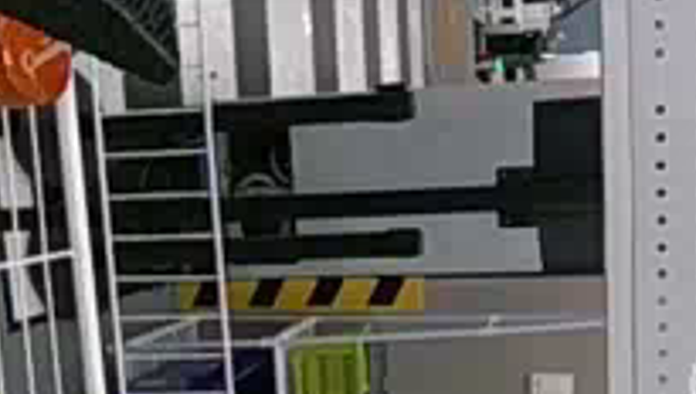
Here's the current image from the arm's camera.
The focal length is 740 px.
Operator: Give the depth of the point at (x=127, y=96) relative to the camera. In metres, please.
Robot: 1.90
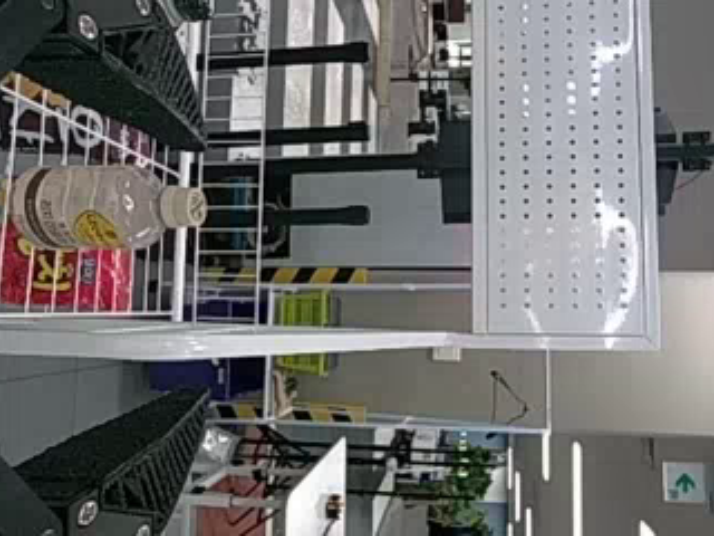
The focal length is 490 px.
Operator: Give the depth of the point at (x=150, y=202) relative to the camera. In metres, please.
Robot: 0.37
